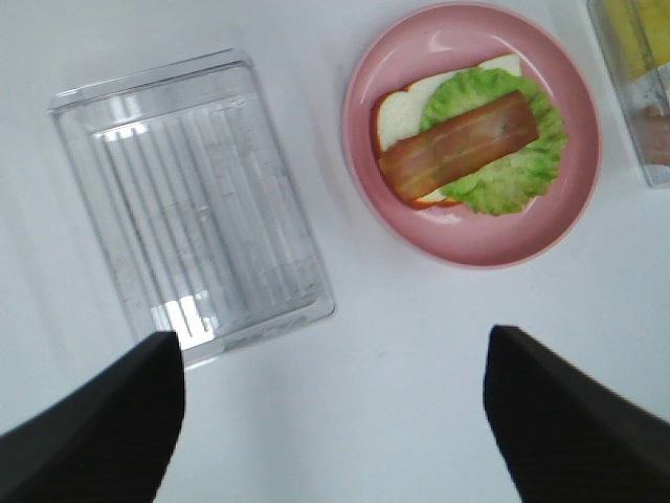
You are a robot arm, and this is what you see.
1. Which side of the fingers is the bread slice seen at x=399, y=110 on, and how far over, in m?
Right 0.06 m
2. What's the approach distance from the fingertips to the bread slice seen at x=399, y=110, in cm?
30 cm
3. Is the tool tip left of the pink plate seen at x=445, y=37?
Yes
